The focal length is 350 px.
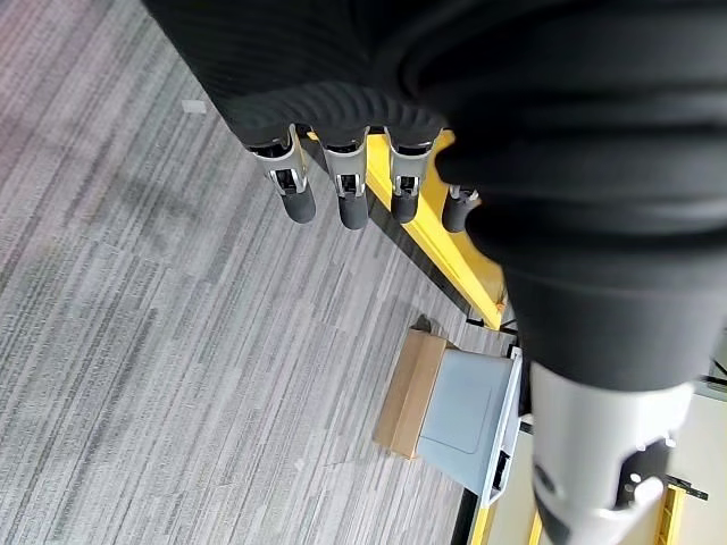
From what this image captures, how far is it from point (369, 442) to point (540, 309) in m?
1.165

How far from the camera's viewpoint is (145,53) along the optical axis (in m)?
0.497

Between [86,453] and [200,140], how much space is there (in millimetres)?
510

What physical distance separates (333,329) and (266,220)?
1.092ft

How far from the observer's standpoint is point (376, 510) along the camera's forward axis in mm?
1232

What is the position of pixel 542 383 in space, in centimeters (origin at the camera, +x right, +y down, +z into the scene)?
(3.3, 1.7, 6.9)

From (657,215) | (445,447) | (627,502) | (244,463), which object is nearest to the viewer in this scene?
(657,215)

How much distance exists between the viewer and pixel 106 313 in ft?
1.703

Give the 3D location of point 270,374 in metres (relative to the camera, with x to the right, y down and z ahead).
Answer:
(-0.219, 0.177, 0.775)

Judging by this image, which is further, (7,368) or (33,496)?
(33,496)

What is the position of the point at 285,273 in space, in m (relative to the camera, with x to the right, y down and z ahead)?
(-0.183, -0.043, 0.759)

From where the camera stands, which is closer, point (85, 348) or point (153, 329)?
point (85, 348)

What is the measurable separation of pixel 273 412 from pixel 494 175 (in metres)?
0.833

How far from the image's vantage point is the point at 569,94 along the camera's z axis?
4.5 cm

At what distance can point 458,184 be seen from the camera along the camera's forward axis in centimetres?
6.7

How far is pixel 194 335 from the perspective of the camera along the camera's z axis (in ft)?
2.059

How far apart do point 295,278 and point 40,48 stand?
0.506m

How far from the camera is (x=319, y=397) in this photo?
91.2 centimetres

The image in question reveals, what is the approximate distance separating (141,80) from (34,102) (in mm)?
133

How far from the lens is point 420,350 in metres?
1.180

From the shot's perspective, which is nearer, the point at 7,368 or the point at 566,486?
the point at 566,486

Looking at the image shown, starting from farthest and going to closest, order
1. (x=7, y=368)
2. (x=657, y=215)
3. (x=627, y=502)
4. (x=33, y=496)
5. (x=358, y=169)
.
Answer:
1. (x=33, y=496)
2. (x=7, y=368)
3. (x=358, y=169)
4. (x=627, y=502)
5. (x=657, y=215)

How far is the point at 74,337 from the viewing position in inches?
19.48
